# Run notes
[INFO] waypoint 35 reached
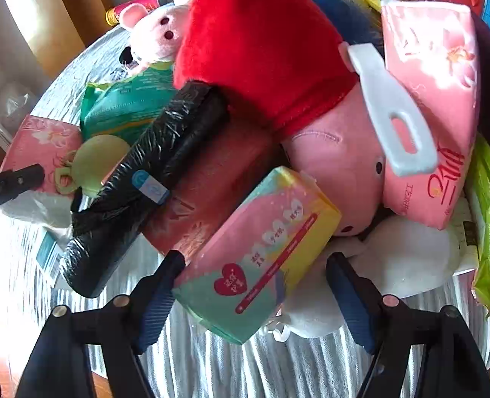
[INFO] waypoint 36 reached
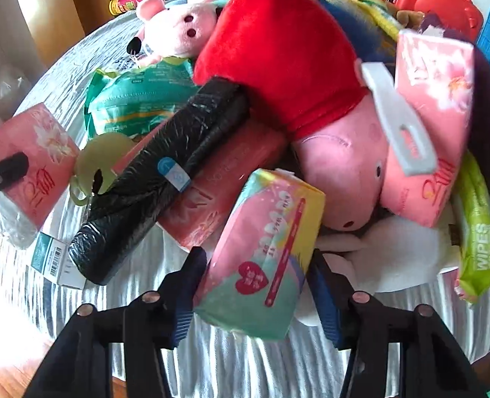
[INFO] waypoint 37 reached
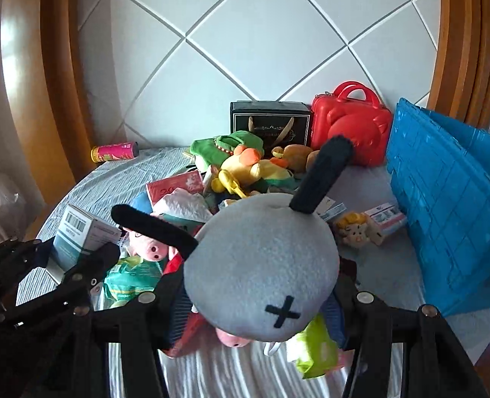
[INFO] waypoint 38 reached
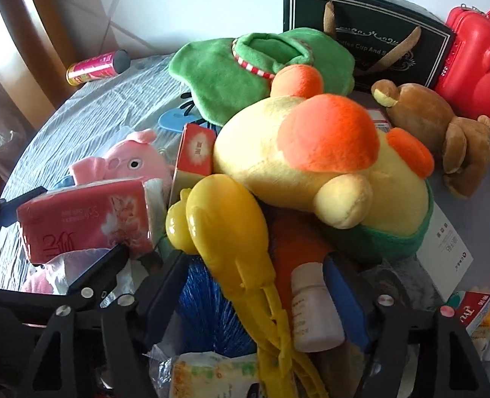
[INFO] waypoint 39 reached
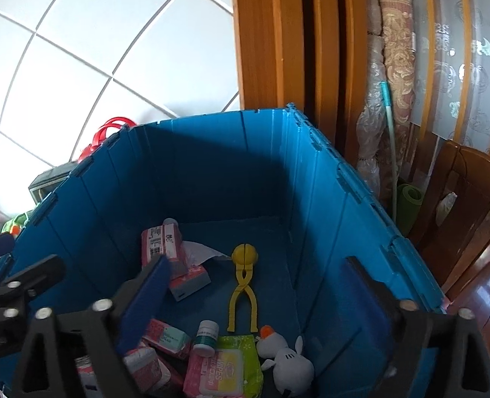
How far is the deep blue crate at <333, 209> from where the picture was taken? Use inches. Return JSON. {"estimate_in": 9.8}
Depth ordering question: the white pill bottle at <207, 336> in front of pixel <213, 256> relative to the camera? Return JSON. {"estimate": true}
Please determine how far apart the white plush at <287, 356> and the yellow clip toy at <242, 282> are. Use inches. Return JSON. {"estimate_in": 7.2}
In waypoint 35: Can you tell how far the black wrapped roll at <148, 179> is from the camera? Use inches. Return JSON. {"estimate_in": 4.4}
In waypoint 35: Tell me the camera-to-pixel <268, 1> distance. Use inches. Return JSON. {"estimate_in": 3.3}
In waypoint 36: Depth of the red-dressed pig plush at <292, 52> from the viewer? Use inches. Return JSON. {"estimate_in": 4.2}
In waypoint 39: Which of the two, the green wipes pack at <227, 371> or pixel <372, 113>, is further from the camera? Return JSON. {"estimate": "pixel <372, 113>"}
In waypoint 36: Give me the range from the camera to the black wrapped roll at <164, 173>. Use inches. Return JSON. {"estimate_in": 4.6}
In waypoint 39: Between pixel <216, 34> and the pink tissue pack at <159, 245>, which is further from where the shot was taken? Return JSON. {"estimate": "pixel <216, 34>"}
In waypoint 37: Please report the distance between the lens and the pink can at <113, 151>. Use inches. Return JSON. {"estimate_in": 30.6}
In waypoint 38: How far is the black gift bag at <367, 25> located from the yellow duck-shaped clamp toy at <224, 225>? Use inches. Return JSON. {"estimate_in": 13.3}
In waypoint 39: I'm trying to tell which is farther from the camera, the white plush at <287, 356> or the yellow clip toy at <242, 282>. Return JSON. {"estimate": "yellow clip toy"}
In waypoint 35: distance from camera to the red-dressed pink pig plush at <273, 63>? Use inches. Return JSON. {"estimate_in": 4.0}
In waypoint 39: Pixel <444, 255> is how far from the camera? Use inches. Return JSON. {"estimate_in": 24.6}
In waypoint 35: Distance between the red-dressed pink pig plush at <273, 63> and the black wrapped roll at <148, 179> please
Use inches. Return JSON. {"estimate_in": 3.4}
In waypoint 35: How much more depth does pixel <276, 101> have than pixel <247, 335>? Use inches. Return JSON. {"estimate_in": 0.9}
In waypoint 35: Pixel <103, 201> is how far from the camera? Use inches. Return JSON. {"estimate_in": 4.3}
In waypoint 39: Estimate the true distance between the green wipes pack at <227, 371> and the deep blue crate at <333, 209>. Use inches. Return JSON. {"estimate_in": 10.8}
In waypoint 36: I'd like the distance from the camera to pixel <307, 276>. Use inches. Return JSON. {"estimate_in": 4.4}
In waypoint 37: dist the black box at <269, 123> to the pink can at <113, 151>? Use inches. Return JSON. {"estimate_in": 23.2}
